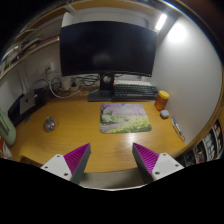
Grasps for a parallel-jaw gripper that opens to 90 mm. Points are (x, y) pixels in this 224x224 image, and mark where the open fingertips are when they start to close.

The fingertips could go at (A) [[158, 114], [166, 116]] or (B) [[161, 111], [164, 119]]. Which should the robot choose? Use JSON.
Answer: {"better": "B", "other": "finger_hits_object"}

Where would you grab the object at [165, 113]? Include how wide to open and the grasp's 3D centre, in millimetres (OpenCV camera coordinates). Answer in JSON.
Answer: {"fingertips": [[160, 112], [163, 119]], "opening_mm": 61, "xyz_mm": [316, 25, 493]}

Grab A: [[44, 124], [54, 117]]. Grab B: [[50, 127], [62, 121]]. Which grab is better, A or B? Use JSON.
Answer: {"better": "A", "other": "finger_hits_object"}

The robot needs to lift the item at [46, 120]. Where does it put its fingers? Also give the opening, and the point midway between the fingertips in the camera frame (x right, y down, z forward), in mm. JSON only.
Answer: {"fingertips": [[45, 128], [56, 121]], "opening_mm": 83, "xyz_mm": [-328, 70, 379]}

